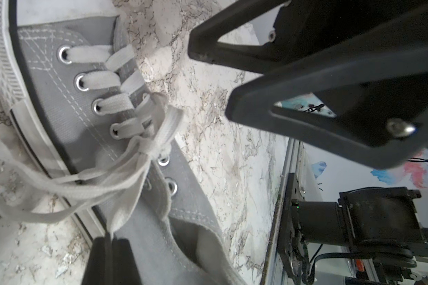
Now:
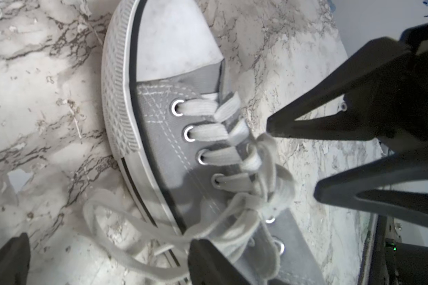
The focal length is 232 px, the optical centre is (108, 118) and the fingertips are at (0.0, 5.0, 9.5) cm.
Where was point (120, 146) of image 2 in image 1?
[6, 97]
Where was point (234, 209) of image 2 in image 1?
[130, 154]
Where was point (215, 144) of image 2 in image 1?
[107, 92]
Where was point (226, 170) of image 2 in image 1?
[120, 118]
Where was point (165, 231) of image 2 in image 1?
[59, 179]
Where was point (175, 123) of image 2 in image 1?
[65, 71]
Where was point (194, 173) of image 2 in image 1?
[92, 125]
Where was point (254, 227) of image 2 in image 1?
[145, 167]
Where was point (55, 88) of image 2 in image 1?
out of view
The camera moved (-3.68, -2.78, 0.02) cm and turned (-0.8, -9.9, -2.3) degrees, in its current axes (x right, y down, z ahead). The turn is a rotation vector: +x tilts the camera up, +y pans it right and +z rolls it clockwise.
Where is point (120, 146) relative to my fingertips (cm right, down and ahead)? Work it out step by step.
Same point in image 1: (6, 97)
Lens distortion: small
With the camera's turn undone = (6, 97) rotated by (0.8, 9.9, 2.3) degrees = (52, 92)
Disparity in x = 52 - 120 = -68 px
Pixels from centre = 52 - 108 = -56 px
Depth = (focal length · move right - pixels from centre · move ahead) / disparity = (232 · (-3.68) - (-56) · 0.02) / (-68) = (-853.76 - (-1.12)) / (-68) = -852.64 / (-68) = 12.5 cm
Right of the camera = (x - centre x) · depth / focal length = (120 - 108) · 12.5 / 232 = 0.6 cm
Down from the camera = (y - centre y) · depth / focal length = (146 - 118) · 12.5 / 232 = 1.5 cm
From the fingertips = (right, down, depth) - fingertips = (0.6, 1.5, 12.5) - (0.0, 5.0, 9.5) = (0.6, -3.5, 3.0) cm
Is that point where the fingertips would close? no
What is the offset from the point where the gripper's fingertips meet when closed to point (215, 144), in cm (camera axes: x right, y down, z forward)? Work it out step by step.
Same point in image 1: (107, 92)
Lens distortion: small
With the camera's turn undone = (107, 92) rotated by (0.8, 9.9, 2.3) degrees = (149, 89)
Disparity in x = 149 - 215 = -66 px
Pixels from centre = 149 - 108 = 41 px
Depth = (focal length · move right - pixels from centre · move ahead) / disparity = (232 · (-3.68) - 41 · 0.02) / (-66) = (-853.76 - 0.82) / (-66) = -854.58 / (-66) = 12.9 cm
Right of the camera = (x - centre x) · depth / focal length = (215 - 108) · 12.9 / 232 = 5.9 cm
Down from the camera = (y - centre y) · depth / focal length = (144 - 118) · 12.9 / 232 = 1.4 cm
From the fingertips = (right, down, depth) - fingertips = (5.9, 1.4, 12.9) - (0.0, 5.0, 9.5) = (5.9, -3.6, 3.4) cm
Is that point where the fingertips would close? no
